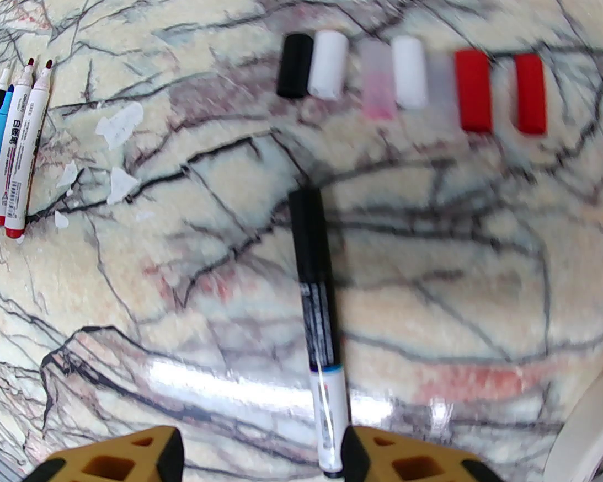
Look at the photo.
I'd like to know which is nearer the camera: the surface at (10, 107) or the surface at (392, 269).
The surface at (392, 269).
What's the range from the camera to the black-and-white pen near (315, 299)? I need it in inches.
About 6.2 in.
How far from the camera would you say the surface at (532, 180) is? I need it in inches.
About 5.8 in.
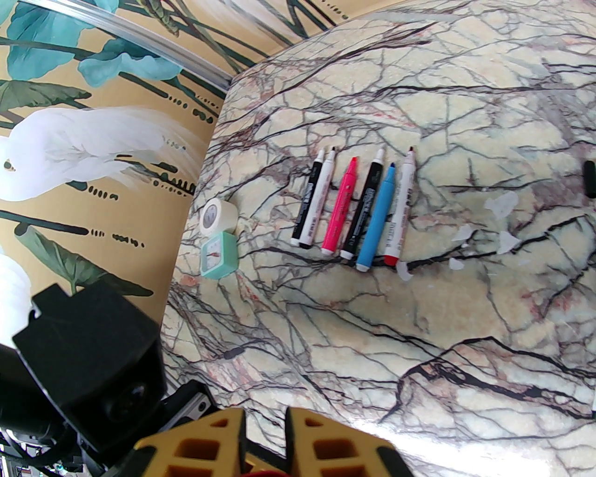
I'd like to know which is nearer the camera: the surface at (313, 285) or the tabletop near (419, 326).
The tabletop near (419, 326).
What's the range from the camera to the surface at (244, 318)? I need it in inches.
About 17.4 in.
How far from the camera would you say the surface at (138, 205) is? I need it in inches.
About 26.1 in.
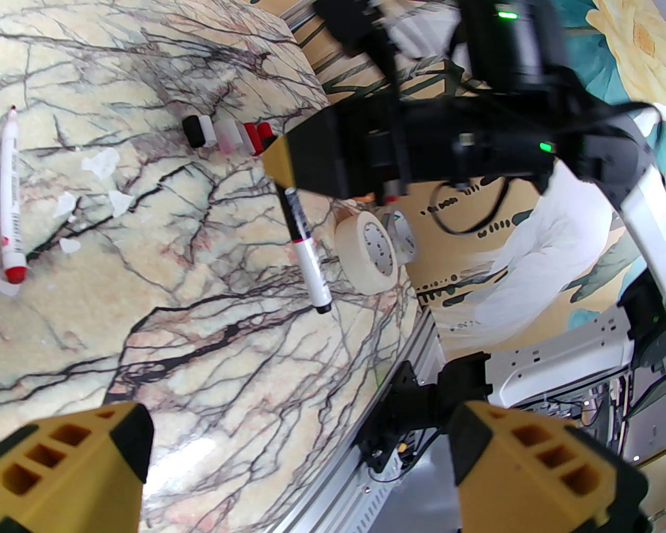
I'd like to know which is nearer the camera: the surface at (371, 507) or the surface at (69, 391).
The surface at (69, 391).
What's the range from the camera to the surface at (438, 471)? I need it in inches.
About 19.9 in.
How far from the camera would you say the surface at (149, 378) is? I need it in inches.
About 8.1 in.
